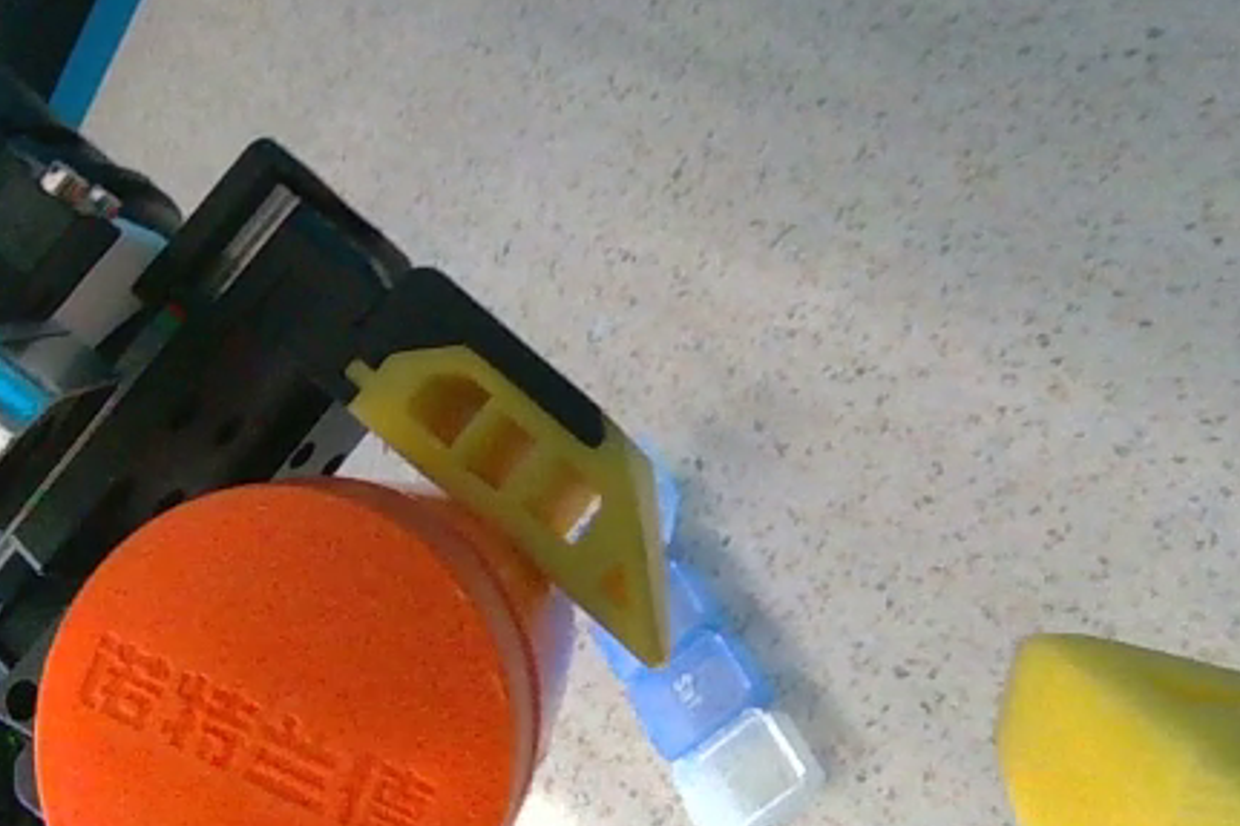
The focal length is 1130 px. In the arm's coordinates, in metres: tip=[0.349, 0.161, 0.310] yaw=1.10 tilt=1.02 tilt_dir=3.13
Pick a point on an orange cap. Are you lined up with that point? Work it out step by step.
Orange cap: pixel (286, 718)
Where the gripper would land if it went straight down: (1109, 732)
Offset right in the image: about -0.027 m
Offset up in the image: about -0.002 m
Image right, in the arm's axes = (cos(yaw), sin(yaw)) = (cos(1.10), sin(1.10)) = (0.454, 0.891)
Image up, in the arm's axes = (-sin(yaw), cos(yaw)) = (-0.891, 0.454)
Move = offset right * image right + offset up * image up = -0.027 * (0.454, 0.891) + (-0.002) * (-0.891, 0.454) = (-0.010, -0.025) m
Target = tip + move = (0.349, 0.161) + (-0.010, -0.025) = (0.339, 0.136) m
Length of the move = sqrt((-0.010)^2 + (-0.025)^2) = 0.027 m
Lined up (within 0.02 m)? 0.027 >= 0.02, so no
